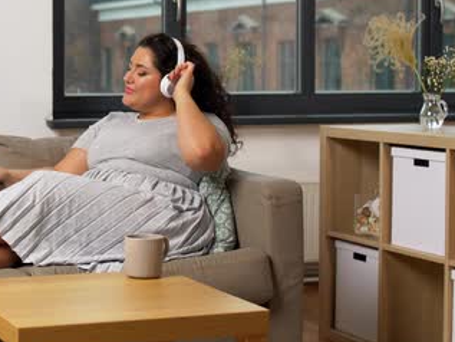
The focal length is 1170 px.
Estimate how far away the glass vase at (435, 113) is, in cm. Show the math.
Endpoints: (433, 93), (433, 130)
Physical size ≈ 12.3 cm
Size in the image = 130 − 93 = 37 px
Depth = focal length × physical size / size in the image = 1170 × 12.3 / 37 = 388.9 cm
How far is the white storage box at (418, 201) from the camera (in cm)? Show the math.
Endpoints: (418, 148), (417, 250)
Physical size ≈ 32.1 cm
Size in the image = √((418 − 417)² + (250 − 148)²) = 102 px
Depth = focal length × physical size / size in the image = 1170 × 32.1 / 102 = 368.2 cm
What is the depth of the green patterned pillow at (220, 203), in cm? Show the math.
Endpoints: (213, 174), (222, 252)
Physical size ≈ 24.1 cm
Size in the image = √((222 − 213)² + (252 − 174)²) = 79 px
Depth = focal length × physical size / size in the image = 1170 × 24.1 / 79 = 356.9 cm
